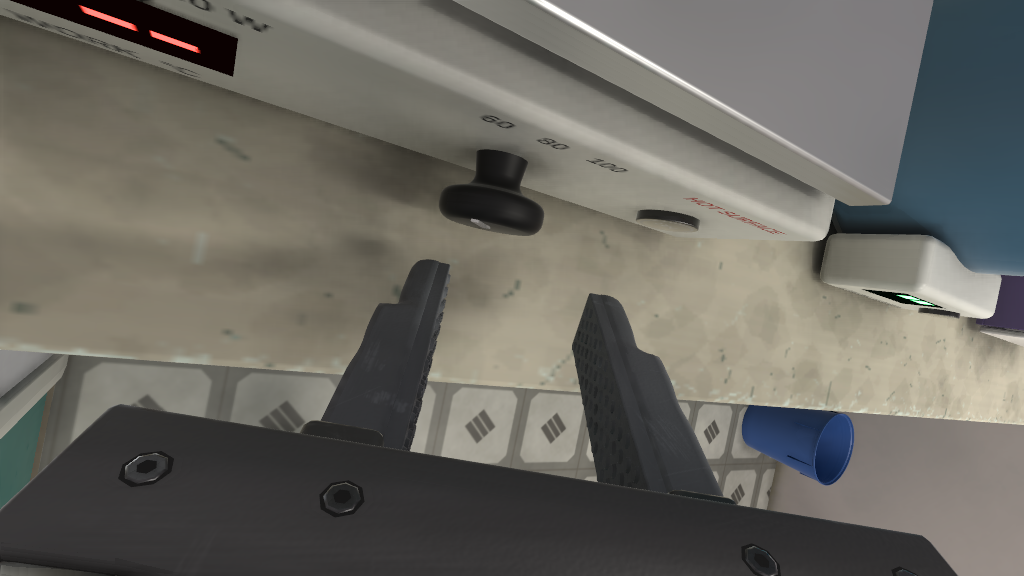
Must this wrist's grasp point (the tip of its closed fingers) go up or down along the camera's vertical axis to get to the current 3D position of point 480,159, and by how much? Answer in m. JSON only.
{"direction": "up", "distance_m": 0.041}

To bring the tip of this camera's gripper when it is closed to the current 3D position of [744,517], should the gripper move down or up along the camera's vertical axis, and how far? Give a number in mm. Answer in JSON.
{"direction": "down", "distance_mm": 25}

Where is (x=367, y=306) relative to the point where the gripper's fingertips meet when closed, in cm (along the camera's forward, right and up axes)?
(1.1, -4.8, 0.0)

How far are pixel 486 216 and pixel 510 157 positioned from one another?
1.9 cm

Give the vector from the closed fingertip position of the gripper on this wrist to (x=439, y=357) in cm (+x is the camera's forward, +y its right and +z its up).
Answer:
(2.6, -2.6, -1.9)

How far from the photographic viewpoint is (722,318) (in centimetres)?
25.8

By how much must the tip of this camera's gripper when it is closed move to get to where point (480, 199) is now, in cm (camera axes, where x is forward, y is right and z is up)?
(-2.5, -0.9, 2.8)

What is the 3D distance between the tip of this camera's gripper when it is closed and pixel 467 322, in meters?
0.04

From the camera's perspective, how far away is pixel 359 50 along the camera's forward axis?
0.09m

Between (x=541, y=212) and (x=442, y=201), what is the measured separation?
0.03 meters

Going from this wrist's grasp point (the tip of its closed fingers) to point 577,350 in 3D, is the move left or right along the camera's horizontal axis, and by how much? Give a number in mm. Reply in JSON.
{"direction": "right", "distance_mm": 19}

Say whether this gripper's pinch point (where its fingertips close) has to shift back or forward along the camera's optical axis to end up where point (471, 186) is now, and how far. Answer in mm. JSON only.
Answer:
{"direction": "back", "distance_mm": 23}

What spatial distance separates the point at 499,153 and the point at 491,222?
0.065ft

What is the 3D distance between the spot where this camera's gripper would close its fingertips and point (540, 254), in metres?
0.05

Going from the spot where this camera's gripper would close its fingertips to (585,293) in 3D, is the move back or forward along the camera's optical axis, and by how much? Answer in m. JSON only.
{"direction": "forward", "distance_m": 0.057}

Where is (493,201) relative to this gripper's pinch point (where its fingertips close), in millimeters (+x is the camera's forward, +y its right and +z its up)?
(-25, -5, 28)

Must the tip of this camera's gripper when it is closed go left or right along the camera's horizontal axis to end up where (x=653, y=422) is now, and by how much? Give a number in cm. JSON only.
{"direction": "right", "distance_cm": 2.8}

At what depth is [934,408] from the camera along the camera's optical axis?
412 millimetres

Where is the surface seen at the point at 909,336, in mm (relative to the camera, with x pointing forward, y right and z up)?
(372, 296, -36)

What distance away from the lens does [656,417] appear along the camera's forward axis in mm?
102
